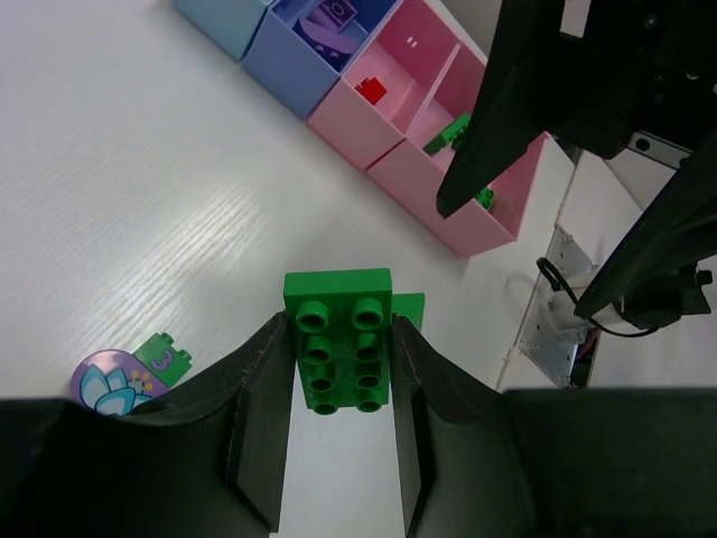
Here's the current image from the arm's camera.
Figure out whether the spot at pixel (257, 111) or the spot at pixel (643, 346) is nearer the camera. The spot at pixel (257, 111) is closer.
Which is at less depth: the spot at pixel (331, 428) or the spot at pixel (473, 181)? The spot at pixel (473, 181), it seems.
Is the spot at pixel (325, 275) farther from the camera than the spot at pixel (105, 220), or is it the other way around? The spot at pixel (105, 220) is further.
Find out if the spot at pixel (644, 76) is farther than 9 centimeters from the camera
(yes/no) yes
